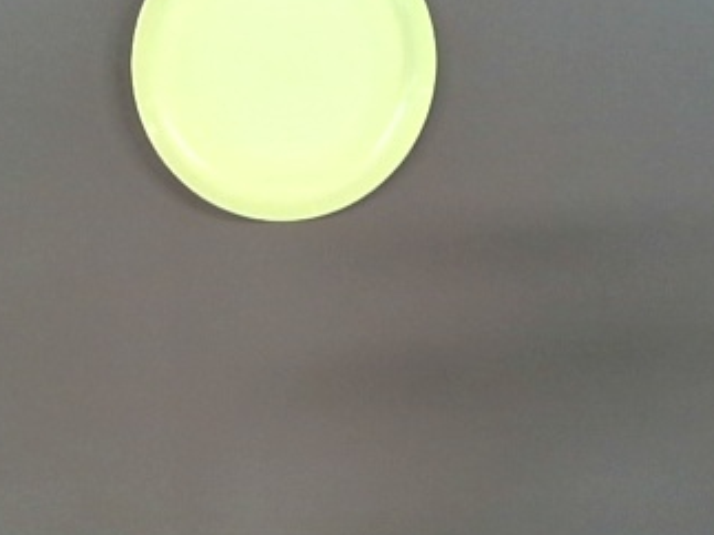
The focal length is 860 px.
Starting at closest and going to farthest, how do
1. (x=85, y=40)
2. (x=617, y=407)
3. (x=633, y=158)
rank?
(x=85, y=40) → (x=633, y=158) → (x=617, y=407)

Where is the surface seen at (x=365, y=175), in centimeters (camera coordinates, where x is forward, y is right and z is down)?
(55.2, 0.4, -5.8)

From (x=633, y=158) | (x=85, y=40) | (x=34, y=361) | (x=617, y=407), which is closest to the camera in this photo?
(x=85, y=40)

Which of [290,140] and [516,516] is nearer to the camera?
[290,140]

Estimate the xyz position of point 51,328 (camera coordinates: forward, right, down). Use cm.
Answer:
(54.4, -20.1, 4.0)

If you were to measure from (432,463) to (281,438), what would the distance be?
10.9 centimetres

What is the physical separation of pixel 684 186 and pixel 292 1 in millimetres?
286

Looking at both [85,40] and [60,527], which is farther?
[60,527]

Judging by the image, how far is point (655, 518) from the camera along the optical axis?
65.2 cm

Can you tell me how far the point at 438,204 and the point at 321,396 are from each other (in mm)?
152

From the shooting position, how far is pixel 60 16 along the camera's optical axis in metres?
0.50

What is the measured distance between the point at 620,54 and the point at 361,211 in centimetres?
19.0

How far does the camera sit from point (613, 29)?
0.56m

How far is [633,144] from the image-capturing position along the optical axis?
0.58 meters

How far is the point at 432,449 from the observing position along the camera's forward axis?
610 mm

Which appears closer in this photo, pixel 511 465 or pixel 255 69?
pixel 255 69

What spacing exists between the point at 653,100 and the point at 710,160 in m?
0.06

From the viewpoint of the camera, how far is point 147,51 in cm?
50.9

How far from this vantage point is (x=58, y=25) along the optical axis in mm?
502

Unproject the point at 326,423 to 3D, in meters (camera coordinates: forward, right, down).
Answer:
(0.592, -0.022, 0.108)

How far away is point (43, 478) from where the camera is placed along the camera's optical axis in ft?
1.86

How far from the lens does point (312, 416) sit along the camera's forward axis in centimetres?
58.9

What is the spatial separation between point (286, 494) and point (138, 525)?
107mm
